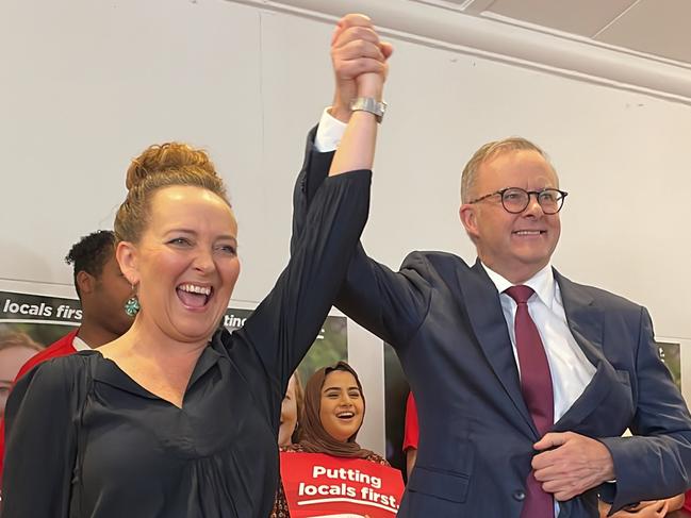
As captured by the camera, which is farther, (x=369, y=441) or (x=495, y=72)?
(x=495, y=72)

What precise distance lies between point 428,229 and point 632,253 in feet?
3.53

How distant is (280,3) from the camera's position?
131 inches

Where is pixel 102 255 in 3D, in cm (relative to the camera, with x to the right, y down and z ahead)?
(-76, -1, 263)

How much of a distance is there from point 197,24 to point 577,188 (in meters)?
1.82

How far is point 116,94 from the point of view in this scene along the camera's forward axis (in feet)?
9.82

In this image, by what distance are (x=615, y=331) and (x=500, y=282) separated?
0.26 m

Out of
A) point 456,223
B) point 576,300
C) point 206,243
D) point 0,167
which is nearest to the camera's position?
point 206,243

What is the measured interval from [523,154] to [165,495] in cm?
109

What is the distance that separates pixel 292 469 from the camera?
261cm

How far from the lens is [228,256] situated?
1288 mm

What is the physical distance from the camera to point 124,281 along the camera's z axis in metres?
2.54

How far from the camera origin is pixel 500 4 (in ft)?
11.9

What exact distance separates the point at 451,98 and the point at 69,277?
180cm

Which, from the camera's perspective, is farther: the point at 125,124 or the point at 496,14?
the point at 496,14

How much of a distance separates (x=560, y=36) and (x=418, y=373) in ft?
8.81

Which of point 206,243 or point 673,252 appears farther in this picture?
point 673,252

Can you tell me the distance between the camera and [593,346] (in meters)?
1.71

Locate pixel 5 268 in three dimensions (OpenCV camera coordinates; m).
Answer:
(-1.09, 0.03, 2.70)

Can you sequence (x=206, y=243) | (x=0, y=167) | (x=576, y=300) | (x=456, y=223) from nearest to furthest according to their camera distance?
(x=206, y=243) < (x=576, y=300) < (x=0, y=167) < (x=456, y=223)

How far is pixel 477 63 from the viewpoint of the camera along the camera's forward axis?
12.3ft

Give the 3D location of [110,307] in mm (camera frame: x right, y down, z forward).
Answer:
(-705, 147, 2521)

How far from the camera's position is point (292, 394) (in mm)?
2891
